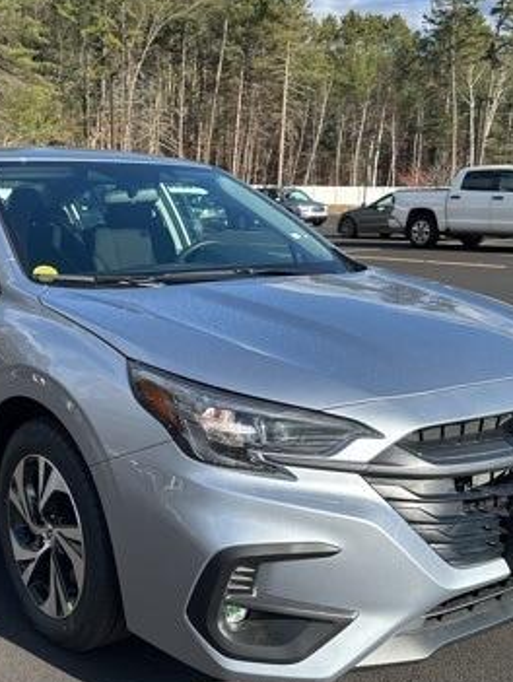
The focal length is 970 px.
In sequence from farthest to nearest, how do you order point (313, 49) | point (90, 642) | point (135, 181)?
1. point (313, 49)
2. point (135, 181)
3. point (90, 642)

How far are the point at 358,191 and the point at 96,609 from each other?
65.2 metres

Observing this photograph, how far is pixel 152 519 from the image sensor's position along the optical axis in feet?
8.50

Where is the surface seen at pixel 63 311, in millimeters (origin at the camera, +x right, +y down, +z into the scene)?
(-623, -94, 3109)

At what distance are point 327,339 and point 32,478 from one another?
1.07m

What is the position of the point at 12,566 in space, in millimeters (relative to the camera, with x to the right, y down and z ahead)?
(-842, 779, 3302)

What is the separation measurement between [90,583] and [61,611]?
286 mm

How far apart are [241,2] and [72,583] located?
68370mm

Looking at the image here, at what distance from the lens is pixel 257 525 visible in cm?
245

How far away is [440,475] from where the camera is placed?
254 centimetres

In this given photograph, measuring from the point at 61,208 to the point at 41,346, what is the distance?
36.2 inches

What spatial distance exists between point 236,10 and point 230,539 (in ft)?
228

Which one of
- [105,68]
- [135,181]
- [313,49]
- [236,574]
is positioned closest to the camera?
[236,574]

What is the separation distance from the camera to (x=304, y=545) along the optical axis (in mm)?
2454

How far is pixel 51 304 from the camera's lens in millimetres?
3175

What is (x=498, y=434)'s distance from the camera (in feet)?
8.84

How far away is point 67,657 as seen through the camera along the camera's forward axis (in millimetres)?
3089

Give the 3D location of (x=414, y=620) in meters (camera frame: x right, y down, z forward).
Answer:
(0.41, 0.72, 2.52)

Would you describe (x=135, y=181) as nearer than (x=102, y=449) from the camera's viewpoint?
No

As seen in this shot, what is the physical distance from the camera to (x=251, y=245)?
4.06 m

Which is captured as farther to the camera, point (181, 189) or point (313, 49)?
point (313, 49)

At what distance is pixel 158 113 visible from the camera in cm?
6883
